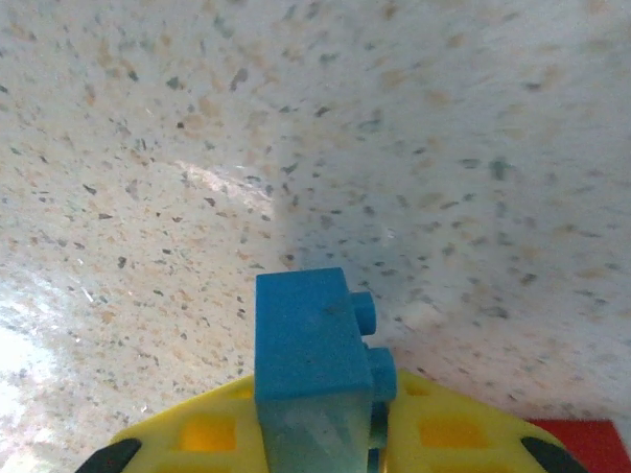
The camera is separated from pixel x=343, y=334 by 74mm.
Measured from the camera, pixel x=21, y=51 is 85mm away.
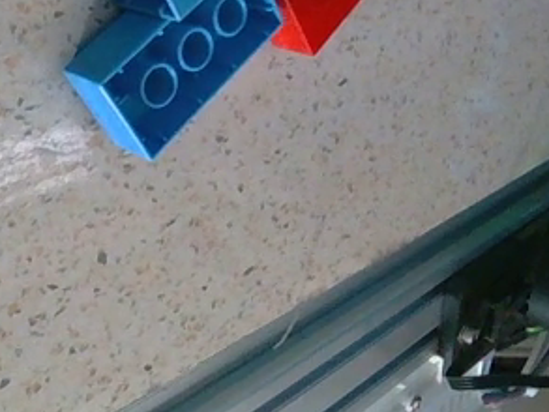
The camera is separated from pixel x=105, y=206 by 233mm.
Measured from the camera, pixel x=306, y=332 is 343mm away.
